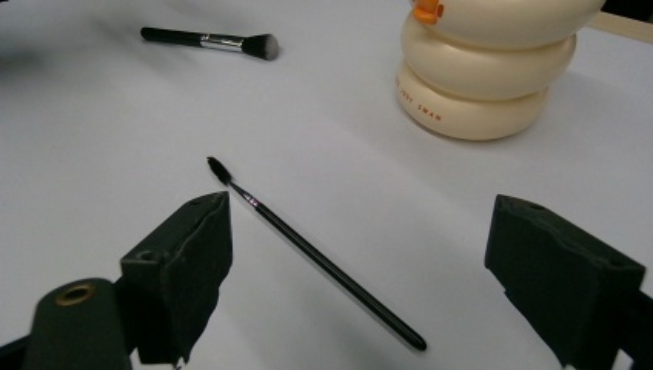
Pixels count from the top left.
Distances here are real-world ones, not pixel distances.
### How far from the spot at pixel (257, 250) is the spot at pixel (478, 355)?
~4.6 inches.

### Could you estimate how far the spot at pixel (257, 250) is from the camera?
~7.2 inches.

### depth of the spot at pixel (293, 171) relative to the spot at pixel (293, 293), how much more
~2.0 inches.

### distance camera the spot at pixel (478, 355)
~5.7 inches.

